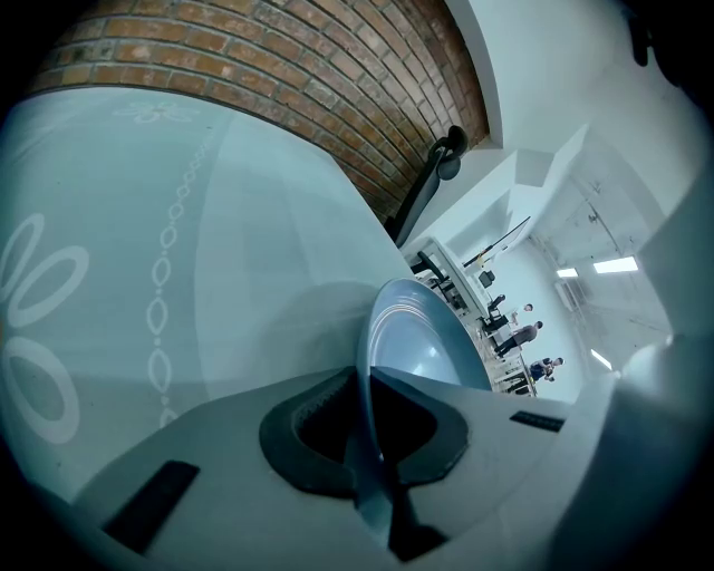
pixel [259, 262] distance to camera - 116mm
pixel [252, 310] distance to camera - 95mm
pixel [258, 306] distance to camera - 99mm
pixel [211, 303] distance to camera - 79mm
